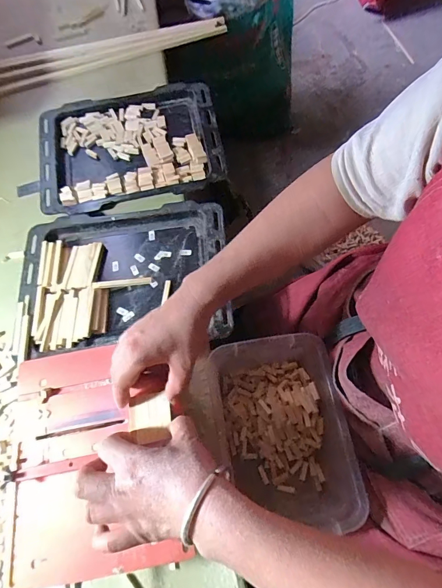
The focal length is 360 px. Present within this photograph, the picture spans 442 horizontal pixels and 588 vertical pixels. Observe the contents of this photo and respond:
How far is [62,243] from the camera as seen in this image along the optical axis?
644 mm

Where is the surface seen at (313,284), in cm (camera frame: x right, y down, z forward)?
(15.4, -1.6, 58.1)

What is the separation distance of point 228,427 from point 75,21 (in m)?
1.011

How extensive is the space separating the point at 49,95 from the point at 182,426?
0.853 meters

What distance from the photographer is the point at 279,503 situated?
1.853 ft

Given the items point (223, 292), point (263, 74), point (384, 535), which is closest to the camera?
point (223, 292)

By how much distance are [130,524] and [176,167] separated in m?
0.576

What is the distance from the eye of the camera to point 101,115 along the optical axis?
746 mm

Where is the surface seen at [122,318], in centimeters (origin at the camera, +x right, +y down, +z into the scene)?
(-15.9, 4.1, 59.7)

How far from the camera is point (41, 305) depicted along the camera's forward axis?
60.7cm

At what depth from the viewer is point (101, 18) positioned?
2.873ft

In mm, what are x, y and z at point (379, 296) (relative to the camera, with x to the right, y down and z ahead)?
(142, 2, 308)

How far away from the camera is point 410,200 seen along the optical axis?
30.8 cm

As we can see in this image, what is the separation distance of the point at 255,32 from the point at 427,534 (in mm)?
1383

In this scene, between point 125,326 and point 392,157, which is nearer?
point 392,157

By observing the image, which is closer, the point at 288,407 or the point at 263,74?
the point at 288,407

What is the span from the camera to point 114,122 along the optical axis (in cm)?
74.1

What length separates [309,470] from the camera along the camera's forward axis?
57.8 cm

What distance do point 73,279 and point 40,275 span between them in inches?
2.20

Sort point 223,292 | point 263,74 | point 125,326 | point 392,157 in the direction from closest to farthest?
point 392,157 < point 223,292 < point 125,326 < point 263,74

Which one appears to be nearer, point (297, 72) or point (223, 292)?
point (223, 292)

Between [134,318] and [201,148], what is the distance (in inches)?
13.74

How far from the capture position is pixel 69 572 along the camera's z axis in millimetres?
368
